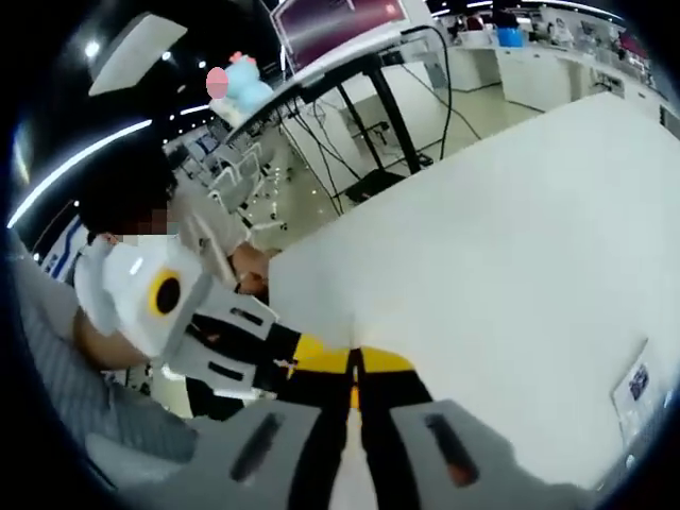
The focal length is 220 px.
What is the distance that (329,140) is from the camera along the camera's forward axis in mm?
1469

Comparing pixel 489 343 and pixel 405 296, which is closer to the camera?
pixel 489 343

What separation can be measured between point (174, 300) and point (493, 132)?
7.379ft

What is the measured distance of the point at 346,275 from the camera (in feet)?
0.716

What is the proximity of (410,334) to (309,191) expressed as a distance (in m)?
2.174

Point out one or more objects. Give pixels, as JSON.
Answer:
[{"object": "sachet", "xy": [354, 397]}, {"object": "person", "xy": [128, 223]}, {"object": "printed card", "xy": [639, 385]}]

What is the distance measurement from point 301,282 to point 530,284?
0.735 feet

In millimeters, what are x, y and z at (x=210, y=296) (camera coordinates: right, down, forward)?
(-101, 34, 135)

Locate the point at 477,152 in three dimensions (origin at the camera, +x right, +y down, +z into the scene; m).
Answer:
(0.174, -0.135, 0.251)

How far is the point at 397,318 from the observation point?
6.57 inches

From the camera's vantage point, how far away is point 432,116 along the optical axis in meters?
1.564

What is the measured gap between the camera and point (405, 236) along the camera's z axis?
0.217 meters

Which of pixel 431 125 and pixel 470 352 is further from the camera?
pixel 431 125

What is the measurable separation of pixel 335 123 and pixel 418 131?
0.727m

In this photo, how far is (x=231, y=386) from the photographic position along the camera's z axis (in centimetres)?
10.9

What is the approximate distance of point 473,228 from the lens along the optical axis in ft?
0.605

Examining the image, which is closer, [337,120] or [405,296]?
[405,296]

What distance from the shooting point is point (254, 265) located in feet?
1.925
